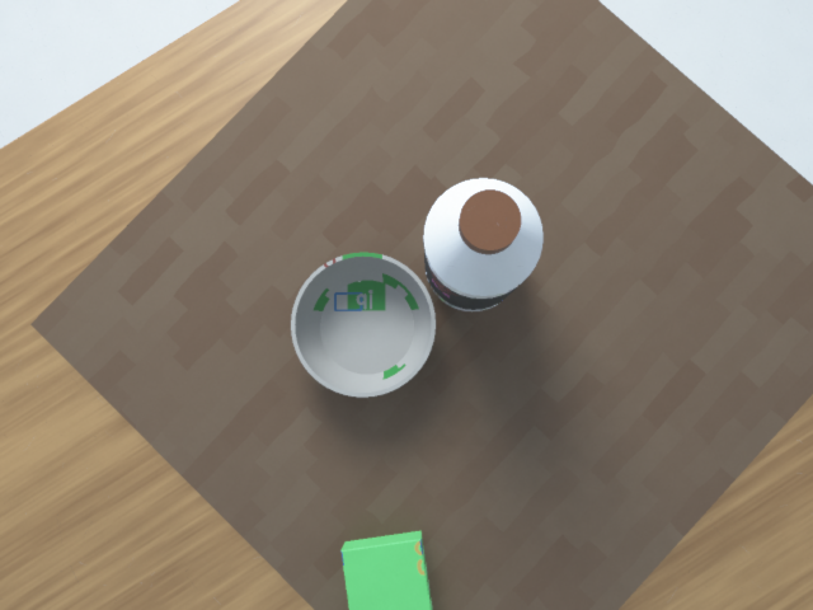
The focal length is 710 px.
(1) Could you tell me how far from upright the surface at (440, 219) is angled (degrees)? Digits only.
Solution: 34
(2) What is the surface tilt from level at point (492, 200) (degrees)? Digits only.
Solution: 0
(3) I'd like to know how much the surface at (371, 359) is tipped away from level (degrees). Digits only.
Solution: 0
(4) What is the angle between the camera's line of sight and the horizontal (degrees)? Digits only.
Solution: 84
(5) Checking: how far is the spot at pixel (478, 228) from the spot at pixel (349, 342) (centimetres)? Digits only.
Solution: 16.7
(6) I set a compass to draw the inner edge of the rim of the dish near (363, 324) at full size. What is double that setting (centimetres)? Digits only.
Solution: 8.7
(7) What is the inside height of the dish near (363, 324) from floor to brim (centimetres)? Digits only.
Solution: 3.0
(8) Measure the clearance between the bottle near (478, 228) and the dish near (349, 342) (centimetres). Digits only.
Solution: 0.5
